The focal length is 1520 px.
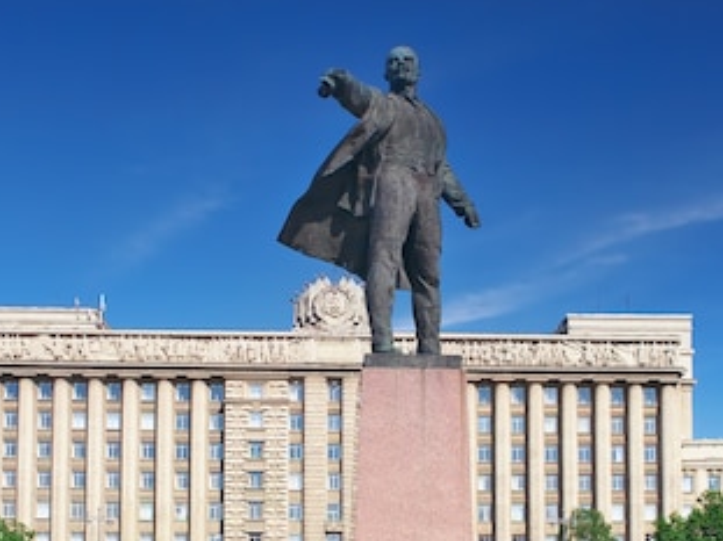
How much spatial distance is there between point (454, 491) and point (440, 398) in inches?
52.8

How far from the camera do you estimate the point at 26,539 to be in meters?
78.3

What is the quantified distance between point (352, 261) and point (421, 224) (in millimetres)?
1228

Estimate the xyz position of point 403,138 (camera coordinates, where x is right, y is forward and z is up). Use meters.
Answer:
(0.62, 22.53, 1.96)

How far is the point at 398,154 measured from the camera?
73.9ft

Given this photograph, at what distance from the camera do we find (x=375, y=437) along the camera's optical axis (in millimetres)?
21645

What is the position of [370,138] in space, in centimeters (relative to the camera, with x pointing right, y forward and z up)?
(14, 2244, 195)

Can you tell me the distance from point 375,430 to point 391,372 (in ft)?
2.82

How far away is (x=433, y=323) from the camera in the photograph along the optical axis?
23099mm

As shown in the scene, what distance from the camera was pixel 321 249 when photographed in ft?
76.4

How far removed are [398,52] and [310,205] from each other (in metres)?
2.68

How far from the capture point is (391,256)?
2231 cm

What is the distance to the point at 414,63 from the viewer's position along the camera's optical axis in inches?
905

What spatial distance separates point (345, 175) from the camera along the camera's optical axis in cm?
2308

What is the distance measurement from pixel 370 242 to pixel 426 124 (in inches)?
78.2

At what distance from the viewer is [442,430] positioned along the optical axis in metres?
21.7

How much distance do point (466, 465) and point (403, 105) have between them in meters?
5.40

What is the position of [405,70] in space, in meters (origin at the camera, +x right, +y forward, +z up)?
(0.66, 22.90, 3.01)
